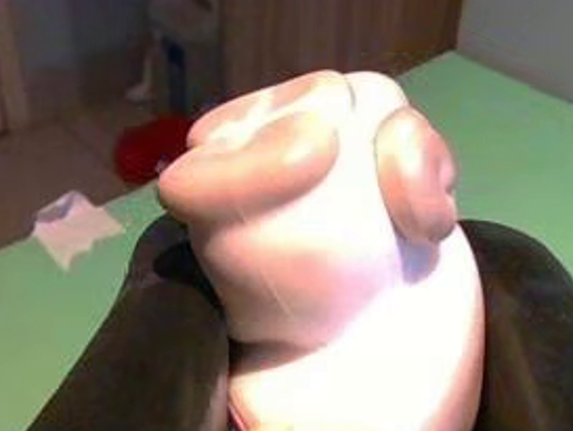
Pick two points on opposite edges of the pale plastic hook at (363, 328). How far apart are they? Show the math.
Physical size ≈ 2.2 cm
Endpoints: (240, 347), (483, 310)
Size in the image = sqrt((483 - 240)^2 + (347 - 310)^2) = 246 px
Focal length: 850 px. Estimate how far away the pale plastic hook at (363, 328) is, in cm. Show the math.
Depth = focal length * physical size / size in the image = 850 * 2.2 / 246 = 7.6 cm
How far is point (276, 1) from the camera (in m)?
1.059
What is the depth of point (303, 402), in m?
0.071
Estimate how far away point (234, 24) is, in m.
1.159
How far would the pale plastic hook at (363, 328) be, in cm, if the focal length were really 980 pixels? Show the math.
Depth = focal length * physical size / size in the image = 980 * 2.2 / 246 = 8.8 cm
